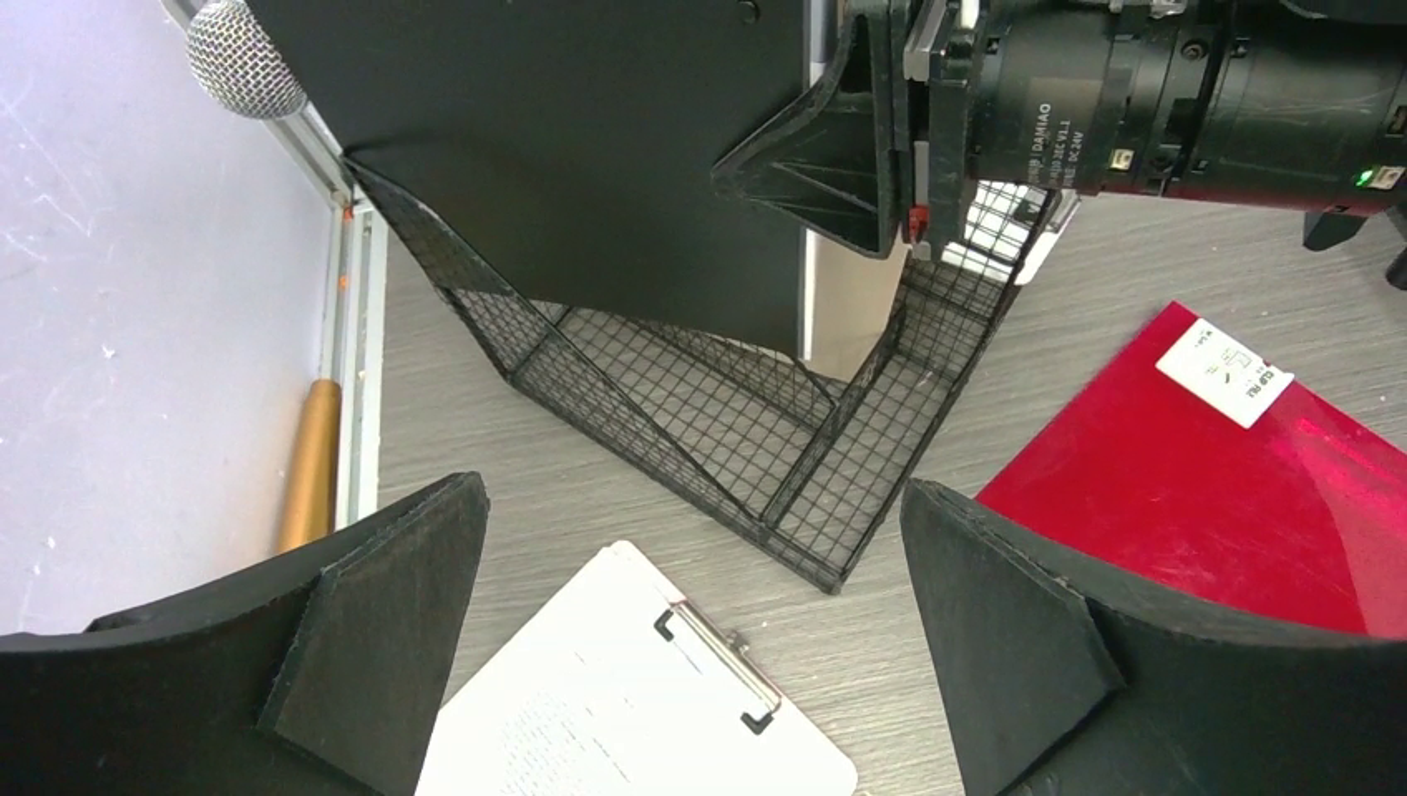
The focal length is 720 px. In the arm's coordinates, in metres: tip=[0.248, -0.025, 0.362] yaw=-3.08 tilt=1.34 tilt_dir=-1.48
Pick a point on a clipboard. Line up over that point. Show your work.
Clipboard: at (623, 705)
Going straight down, the gripper lands at: (750, 671)
Offset right in the image ≈ -0.081 m
Offset up in the image ≈ -0.019 m
Image right, in the arm's axes = (cos(yaw), sin(yaw)) = (cos(-3.08), sin(-3.08)) = (-0.998, -0.062)
Image up, in the arm's axes = (-sin(yaw), cos(yaw)) = (0.062, -0.998)
Move = offset right · image right + offset up · image up = -0.081 · (-0.998, -0.062) + (-0.019) · (0.062, -0.998) = (0.080, 0.024) m
Goal = tip + move = (0.248, -0.025) + (0.080, 0.024) = (0.328, -0.001) m
Length of the move = √(0.080² + 0.024²) = 0.084 m
Lined up before the move (within 0.02 m)? 0.084 ≥ 0.02, so no
